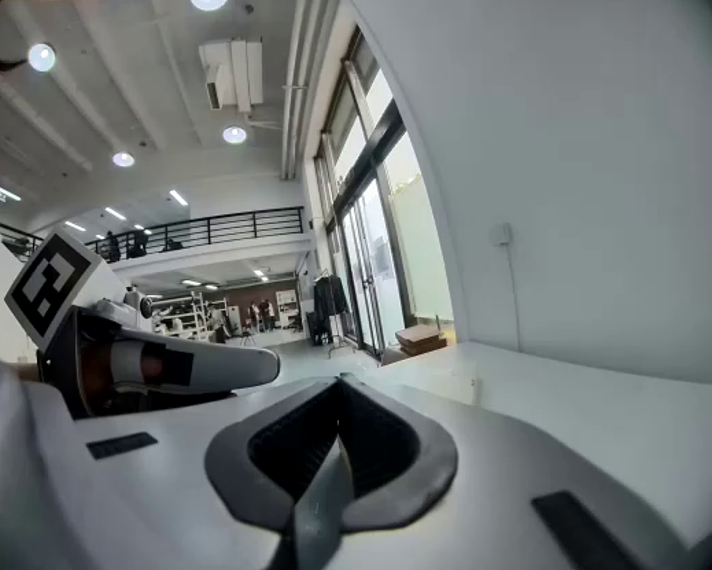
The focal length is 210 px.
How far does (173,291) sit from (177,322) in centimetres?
138.9

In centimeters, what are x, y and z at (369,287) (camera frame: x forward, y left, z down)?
(293.3, -19.5, 4.0)

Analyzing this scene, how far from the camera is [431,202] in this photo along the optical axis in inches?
44.77

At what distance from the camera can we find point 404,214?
205.1 cm

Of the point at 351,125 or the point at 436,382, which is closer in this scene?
the point at 436,382

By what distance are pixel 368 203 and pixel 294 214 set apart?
321.5cm

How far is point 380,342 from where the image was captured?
9.593 ft

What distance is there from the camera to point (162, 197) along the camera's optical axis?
3873 millimetres

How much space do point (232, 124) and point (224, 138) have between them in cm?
37.9

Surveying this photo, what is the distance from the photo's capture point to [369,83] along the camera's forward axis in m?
2.06

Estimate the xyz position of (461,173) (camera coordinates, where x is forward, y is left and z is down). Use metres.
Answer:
(0.914, -0.544, -0.553)

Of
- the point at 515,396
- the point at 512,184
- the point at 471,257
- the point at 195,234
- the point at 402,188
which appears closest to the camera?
the point at 515,396

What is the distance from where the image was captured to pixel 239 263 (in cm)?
469.1

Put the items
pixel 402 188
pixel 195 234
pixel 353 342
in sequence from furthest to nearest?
pixel 195 234 → pixel 353 342 → pixel 402 188

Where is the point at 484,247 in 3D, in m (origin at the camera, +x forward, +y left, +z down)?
(0.894, -0.611, -0.168)

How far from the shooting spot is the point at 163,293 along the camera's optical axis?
14.602 feet

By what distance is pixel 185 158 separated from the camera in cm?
391.5

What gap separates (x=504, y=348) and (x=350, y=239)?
9.851 ft

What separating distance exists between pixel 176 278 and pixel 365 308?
5081mm

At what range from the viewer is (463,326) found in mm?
1071

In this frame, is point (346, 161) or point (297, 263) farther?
point (297, 263)

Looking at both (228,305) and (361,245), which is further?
(228,305)

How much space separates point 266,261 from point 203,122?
3.74m
